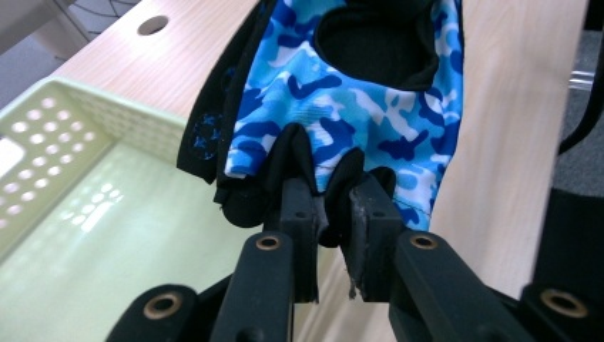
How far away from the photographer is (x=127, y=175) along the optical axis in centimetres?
30.0

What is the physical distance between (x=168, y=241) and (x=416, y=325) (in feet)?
0.77

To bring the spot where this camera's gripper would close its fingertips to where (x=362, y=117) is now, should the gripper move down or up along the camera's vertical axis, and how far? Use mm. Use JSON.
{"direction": "up", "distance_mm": 23}

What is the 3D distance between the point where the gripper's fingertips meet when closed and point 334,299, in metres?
0.12

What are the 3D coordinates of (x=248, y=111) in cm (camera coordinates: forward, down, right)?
(9.1, -1.7, -1.6)

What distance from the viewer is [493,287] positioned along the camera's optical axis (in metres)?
0.20

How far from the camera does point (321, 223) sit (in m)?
0.08

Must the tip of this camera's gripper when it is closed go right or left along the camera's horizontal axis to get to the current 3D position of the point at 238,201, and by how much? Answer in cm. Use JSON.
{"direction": "left", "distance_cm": 2.9}

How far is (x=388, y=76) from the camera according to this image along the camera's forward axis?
0.322 ft

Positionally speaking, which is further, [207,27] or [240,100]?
[207,27]

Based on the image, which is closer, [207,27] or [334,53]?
[334,53]

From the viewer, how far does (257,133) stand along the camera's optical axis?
0.09 meters

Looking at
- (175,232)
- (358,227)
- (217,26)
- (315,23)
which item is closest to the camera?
(358,227)

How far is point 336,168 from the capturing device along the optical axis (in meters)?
0.09

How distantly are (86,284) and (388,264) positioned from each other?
0.27 meters

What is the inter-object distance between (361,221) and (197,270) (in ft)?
0.65

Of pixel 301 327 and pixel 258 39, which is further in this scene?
pixel 301 327

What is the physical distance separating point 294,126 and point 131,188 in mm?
257

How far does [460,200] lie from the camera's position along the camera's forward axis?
231mm

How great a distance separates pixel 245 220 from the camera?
99mm

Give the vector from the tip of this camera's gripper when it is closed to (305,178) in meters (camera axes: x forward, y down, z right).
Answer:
(-0.024, -0.005, -0.009)

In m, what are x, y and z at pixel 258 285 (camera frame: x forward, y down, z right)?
(0.054, 0.020, -0.008)

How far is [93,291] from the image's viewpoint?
0.24 meters

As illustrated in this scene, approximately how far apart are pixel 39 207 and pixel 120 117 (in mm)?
126

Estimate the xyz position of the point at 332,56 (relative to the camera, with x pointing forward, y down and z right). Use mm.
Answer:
(100, -37, 10)

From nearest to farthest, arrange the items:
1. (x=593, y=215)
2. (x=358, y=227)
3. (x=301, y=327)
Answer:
(x=358, y=227)
(x=301, y=327)
(x=593, y=215)

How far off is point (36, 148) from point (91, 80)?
0.17 m
